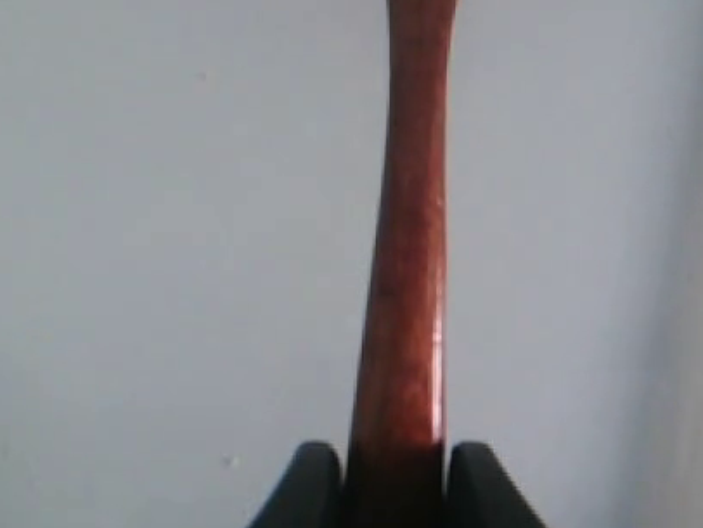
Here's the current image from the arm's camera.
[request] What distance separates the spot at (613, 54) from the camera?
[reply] 182 millimeters.
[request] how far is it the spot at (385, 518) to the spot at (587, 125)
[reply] 109 millimeters.
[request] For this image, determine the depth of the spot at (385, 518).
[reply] 101 millimeters.
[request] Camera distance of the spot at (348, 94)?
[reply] 183 millimeters.
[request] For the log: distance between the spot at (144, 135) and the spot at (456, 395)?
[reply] 85 millimeters.
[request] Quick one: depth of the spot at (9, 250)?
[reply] 180 millimeters.
